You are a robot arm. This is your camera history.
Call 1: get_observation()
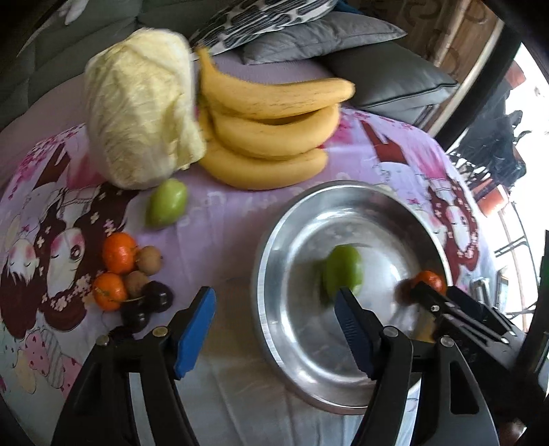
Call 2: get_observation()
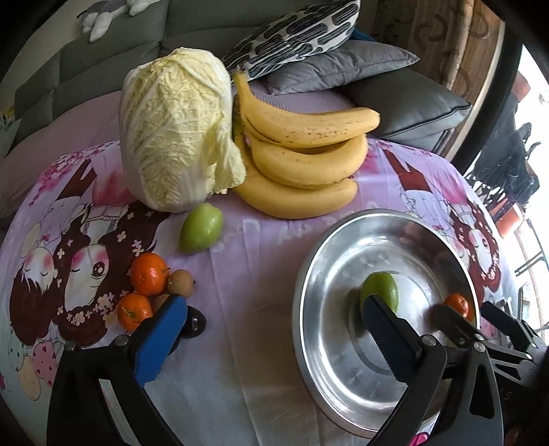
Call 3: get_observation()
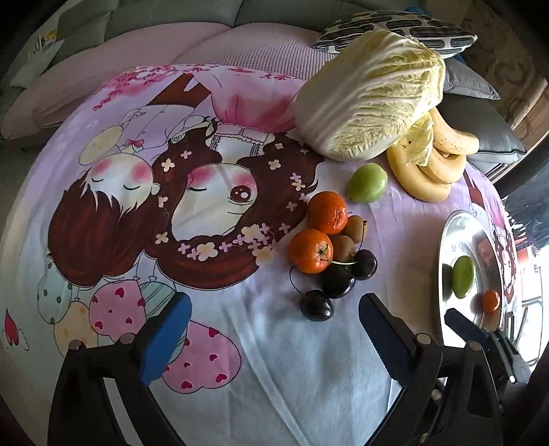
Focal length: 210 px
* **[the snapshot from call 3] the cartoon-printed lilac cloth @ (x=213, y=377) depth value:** 133 mm
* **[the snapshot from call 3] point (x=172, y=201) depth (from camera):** 180 mm
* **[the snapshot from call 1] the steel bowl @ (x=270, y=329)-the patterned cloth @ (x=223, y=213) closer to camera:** The steel bowl
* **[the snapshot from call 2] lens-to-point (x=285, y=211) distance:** 224 mm
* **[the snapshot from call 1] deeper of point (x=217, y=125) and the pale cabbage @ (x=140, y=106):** Point (x=217, y=125)
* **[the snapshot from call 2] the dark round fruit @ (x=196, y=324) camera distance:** 152 mm
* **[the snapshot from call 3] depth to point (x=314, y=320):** 157 mm
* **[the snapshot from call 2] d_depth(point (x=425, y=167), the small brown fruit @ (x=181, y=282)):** 173 mm
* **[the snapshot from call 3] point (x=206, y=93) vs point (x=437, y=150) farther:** Point (x=206, y=93)
